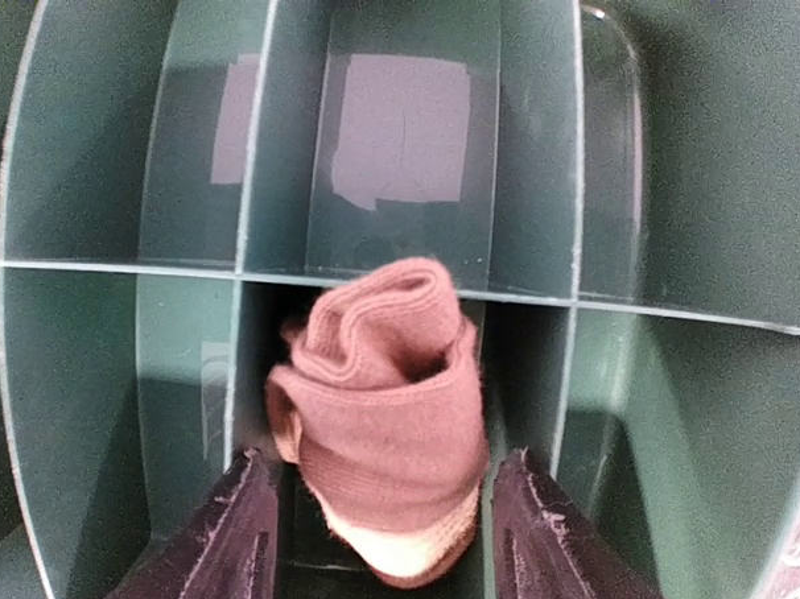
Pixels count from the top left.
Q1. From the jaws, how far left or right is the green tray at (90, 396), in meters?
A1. left 0.088 m

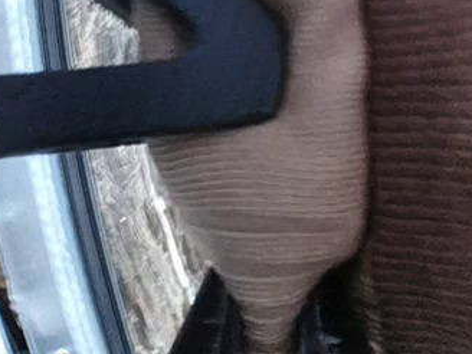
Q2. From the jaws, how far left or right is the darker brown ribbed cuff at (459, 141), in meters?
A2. right 0.025 m

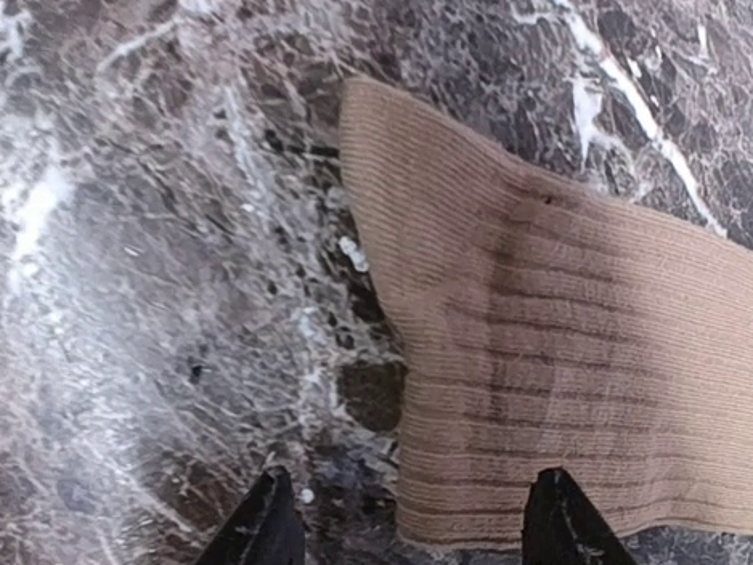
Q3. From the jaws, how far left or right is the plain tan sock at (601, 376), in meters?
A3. right 0.040 m

